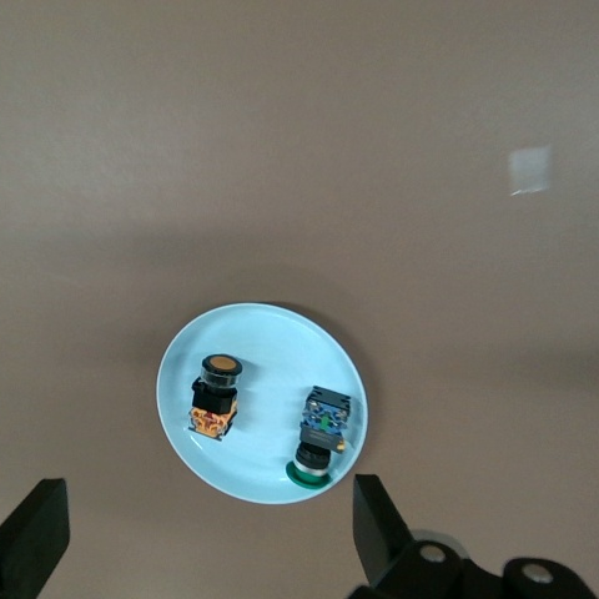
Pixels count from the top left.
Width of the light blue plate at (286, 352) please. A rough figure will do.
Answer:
Around 18 centimetres.
